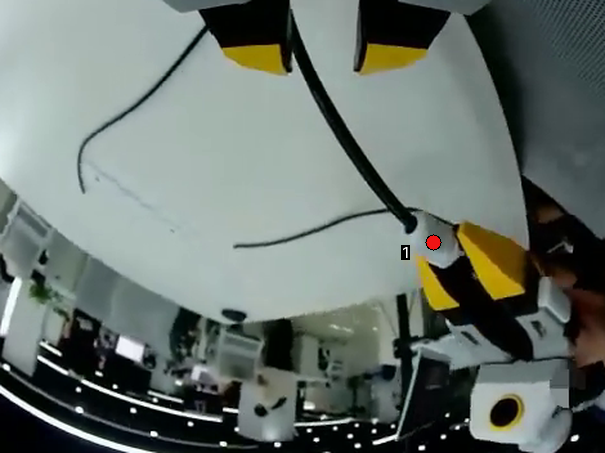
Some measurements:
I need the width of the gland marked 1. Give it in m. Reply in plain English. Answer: Somewhere near 0.019 meters.
